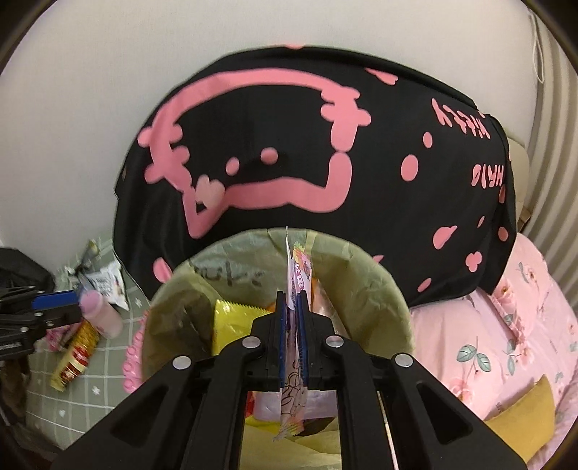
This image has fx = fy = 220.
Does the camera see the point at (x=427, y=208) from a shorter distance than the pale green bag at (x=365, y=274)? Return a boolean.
False

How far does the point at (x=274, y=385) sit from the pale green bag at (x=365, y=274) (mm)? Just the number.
132

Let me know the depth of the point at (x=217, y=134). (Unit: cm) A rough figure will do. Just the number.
24

